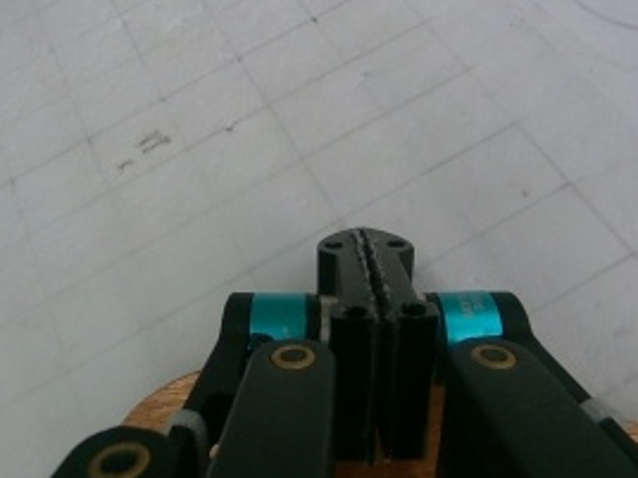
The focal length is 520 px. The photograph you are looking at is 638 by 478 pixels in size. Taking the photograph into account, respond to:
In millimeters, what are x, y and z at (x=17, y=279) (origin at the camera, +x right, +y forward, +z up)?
(-75, 127, -10)

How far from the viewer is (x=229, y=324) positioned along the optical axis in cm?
7.5

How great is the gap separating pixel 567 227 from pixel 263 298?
0.236 ft

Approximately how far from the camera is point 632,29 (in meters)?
0.130

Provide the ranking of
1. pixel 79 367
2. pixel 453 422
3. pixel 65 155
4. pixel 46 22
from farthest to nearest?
pixel 46 22, pixel 65 155, pixel 79 367, pixel 453 422

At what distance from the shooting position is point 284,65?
14.1 centimetres

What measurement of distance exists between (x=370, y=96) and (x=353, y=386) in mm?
84

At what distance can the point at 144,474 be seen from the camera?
0.050 meters

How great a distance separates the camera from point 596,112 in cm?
12.2

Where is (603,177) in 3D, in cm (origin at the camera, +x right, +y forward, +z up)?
(6.3, 11.5, 1.4)

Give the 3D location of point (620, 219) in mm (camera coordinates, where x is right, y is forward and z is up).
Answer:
(64, 111, 4)

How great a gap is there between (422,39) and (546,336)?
0.269 feet

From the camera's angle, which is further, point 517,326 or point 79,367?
point 79,367

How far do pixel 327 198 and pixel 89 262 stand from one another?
60 millimetres

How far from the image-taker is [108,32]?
6.18 inches

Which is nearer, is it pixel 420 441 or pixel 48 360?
pixel 420 441

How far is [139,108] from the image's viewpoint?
5.62 inches

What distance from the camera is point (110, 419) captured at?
0.358ft

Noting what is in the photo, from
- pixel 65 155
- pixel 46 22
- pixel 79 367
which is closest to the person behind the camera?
pixel 79 367

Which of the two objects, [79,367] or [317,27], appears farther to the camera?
[317,27]

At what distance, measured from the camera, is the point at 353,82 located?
0.445ft

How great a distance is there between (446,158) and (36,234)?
4.11 inches

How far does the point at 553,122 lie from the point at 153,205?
0.323 feet
